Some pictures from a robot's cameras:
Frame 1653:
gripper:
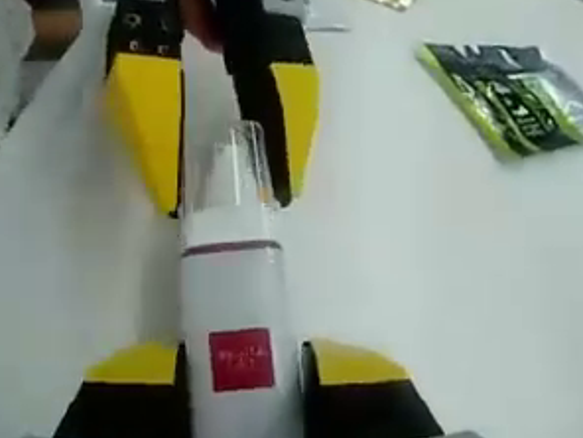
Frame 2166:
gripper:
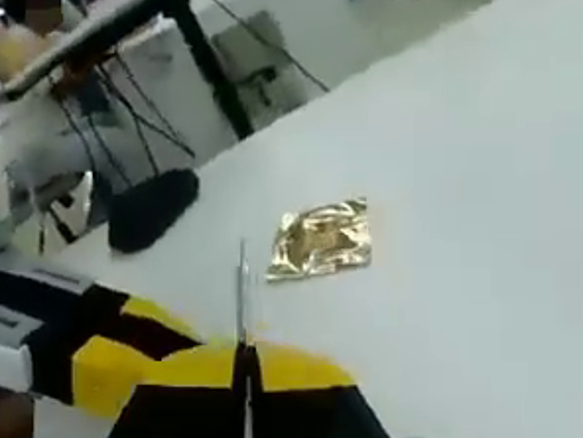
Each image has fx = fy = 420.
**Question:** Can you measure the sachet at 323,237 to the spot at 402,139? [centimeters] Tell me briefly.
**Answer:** It's about 11.2 cm.

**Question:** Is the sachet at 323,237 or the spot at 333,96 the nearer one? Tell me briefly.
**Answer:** Looks like the sachet at 323,237.

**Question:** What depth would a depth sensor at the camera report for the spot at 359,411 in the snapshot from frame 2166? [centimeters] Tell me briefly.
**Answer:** 8.2 cm.

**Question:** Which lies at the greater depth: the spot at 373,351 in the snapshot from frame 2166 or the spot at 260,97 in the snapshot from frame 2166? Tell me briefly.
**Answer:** The more distant is the spot at 260,97 in the snapshot from frame 2166.

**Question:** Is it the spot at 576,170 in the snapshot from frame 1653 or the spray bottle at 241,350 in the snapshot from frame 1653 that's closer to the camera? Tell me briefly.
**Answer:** The spray bottle at 241,350 in the snapshot from frame 1653 is closer to the camera.

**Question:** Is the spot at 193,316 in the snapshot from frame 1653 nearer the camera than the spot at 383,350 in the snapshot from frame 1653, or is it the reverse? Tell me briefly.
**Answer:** The spot at 193,316 in the snapshot from frame 1653 is closer.

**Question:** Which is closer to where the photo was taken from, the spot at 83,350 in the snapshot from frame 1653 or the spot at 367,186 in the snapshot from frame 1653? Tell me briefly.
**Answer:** The spot at 83,350 in the snapshot from frame 1653 is closer to the camera.

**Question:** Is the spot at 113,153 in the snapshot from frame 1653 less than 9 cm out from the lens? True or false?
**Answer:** False

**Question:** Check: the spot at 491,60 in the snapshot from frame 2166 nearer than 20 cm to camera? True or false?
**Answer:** False

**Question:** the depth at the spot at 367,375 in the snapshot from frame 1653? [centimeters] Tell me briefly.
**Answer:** The depth is 9.5 cm.

